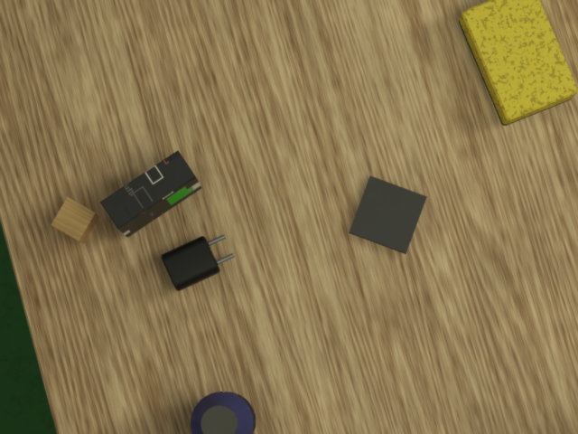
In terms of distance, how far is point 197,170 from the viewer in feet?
4.728

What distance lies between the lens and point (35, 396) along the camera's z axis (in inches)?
88.23

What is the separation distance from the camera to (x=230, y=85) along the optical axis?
145.0 centimetres

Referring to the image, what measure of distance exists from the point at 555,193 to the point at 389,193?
154 millimetres

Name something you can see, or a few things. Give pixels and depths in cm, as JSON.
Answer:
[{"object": "cube", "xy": [75, 220], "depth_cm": 140.8}, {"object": "plug", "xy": [192, 262], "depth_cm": 140.6}]

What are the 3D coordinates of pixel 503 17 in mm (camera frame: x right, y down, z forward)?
(196, -182, 1418)

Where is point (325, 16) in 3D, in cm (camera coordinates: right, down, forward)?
(3.4, -18.8, 145.6)

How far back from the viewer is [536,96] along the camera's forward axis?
1.410 meters

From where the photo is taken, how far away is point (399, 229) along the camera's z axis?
1.423 meters

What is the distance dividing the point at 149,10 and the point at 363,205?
0.896ft

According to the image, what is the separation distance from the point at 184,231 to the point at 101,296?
9.7 cm

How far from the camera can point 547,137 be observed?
4.724 feet

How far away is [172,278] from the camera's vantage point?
4.610 feet

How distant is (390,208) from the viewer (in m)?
1.425

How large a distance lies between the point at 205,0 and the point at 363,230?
0.863ft
